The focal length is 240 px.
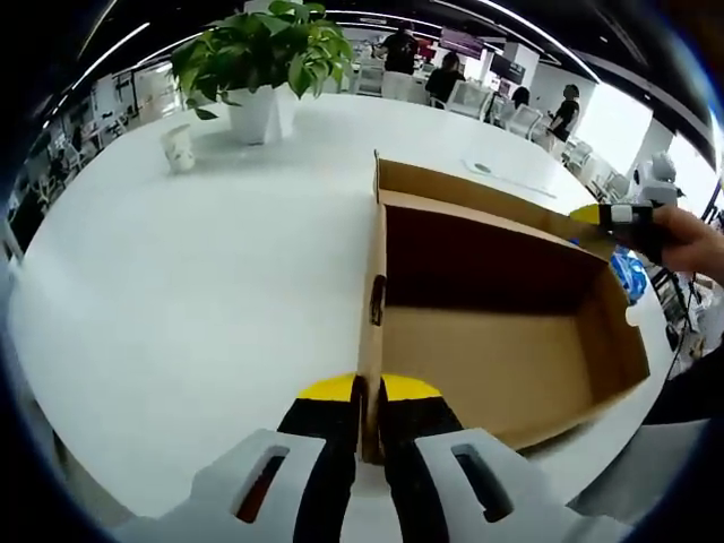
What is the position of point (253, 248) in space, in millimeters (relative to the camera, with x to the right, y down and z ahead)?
(-128, -23, 239)

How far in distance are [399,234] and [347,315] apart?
3.30 inches

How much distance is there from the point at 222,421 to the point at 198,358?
6.0 cm

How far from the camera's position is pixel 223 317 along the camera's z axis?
7.31 inches

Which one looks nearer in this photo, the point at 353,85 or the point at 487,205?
the point at 487,205

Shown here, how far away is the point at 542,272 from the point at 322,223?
24.8 centimetres

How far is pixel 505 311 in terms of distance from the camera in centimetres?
21.3

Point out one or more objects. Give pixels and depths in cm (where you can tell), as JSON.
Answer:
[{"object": "paper cup", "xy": [178, 147]}, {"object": "leafy potted plant", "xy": [266, 62]}, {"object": "shoe box", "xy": [498, 339], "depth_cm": 19.3}, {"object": "white table", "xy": [204, 282], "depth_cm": 20.3}]

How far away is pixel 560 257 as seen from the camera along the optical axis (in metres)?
0.181

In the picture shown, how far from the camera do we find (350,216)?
28.9cm

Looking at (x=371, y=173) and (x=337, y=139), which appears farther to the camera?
(x=337, y=139)

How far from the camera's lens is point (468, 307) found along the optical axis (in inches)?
8.31

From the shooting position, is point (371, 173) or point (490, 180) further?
point (490, 180)

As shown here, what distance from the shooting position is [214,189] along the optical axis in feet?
0.980

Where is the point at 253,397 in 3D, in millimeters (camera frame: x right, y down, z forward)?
(-90, 99, 150)

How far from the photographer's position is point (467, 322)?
0.200m

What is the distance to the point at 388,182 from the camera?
0.956ft

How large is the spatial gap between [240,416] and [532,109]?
3.533 meters
